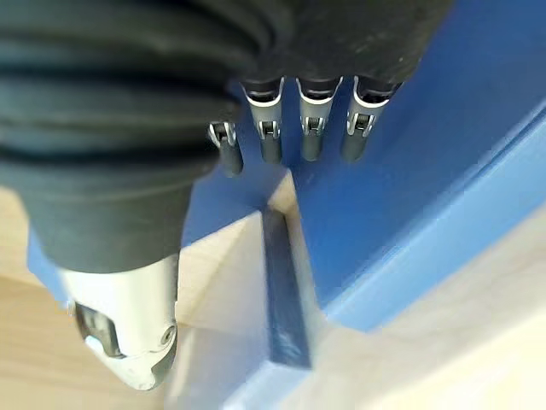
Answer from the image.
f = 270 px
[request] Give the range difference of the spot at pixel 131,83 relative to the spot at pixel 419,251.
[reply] Approximately -10.0 cm.
